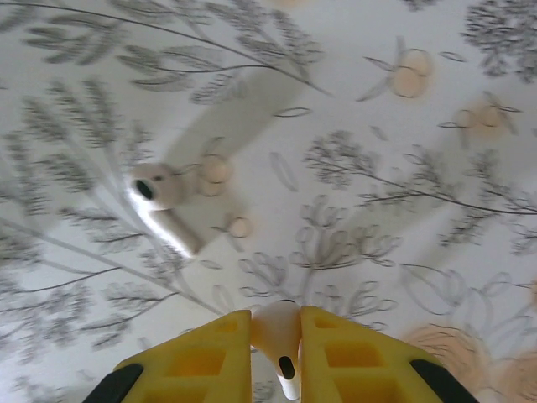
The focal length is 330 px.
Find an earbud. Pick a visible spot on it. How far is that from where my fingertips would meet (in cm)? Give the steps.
Where the fingertips would meet: pixel (275, 326), depth ≈ 9.3 cm
Earbud: pixel (155, 189), depth ≈ 9.0 cm
Forward = object depth - fingertip depth = 9.0 - 9.3 = -0.3 cm
Right of the fingertips ≈ -3.3 cm
Down from the fingertips ≈ -3.9 cm
Distance = √(forward² + right² + down²) = √((-0.3)² + (-3.3)² + (-3.9)²) = 5.1 cm
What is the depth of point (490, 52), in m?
0.102
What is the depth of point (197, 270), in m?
0.109
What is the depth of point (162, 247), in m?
0.107
